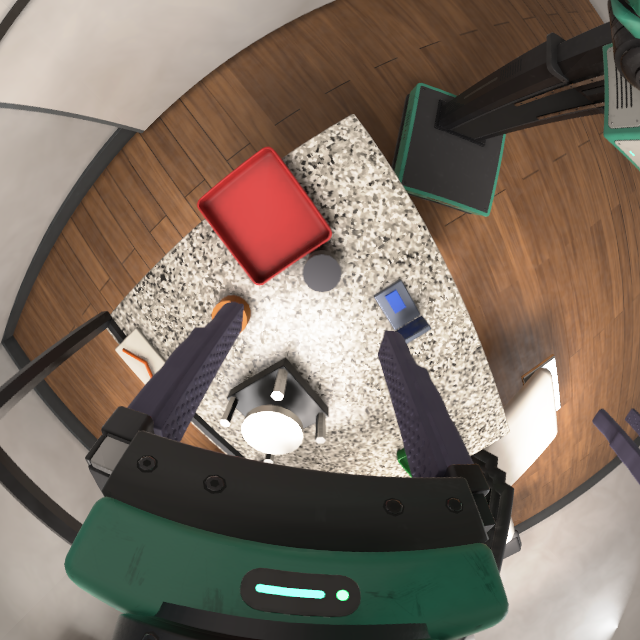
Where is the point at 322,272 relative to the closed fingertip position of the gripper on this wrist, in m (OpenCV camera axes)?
(0.007, -0.064, 0.190)

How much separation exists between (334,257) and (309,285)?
47mm

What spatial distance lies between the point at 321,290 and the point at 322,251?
0.050 metres

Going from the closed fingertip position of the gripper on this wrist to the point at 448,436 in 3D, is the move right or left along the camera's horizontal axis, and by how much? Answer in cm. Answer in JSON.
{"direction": "right", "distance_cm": 4.8}

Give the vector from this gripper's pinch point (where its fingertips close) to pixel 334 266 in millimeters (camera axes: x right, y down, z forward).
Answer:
(22, -71, 186)

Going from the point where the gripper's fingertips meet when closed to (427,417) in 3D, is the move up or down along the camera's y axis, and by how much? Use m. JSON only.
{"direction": "down", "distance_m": 0.030}

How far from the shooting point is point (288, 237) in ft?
1.211

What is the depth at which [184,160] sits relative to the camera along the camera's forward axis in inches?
43.94

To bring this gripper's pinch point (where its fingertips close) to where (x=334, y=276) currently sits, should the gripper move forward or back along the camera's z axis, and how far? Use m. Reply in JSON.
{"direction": "forward", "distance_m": 0.191}

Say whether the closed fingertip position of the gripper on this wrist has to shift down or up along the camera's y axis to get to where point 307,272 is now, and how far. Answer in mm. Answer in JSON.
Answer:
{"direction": "up", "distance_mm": 64}

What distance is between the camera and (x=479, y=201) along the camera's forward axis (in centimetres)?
95.1

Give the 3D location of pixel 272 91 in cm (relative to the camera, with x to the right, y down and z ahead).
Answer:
(-20.5, -98.6, 99.9)

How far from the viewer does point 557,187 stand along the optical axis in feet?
3.599

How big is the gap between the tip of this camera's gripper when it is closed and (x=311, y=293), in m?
0.238

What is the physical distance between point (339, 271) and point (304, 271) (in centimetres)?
4.3

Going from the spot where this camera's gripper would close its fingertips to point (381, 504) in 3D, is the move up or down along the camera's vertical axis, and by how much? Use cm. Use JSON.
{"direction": "down", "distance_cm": 3.3}

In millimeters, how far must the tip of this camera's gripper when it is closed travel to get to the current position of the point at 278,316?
254

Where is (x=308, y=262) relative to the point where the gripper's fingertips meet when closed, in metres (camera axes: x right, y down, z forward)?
(-0.010, -0.075, 0.185)

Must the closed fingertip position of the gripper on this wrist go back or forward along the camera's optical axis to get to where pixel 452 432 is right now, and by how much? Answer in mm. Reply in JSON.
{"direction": "back", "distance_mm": 77}

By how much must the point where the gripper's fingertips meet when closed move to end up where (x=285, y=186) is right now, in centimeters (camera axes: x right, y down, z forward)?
(-3.9, -17.3, 17.5)
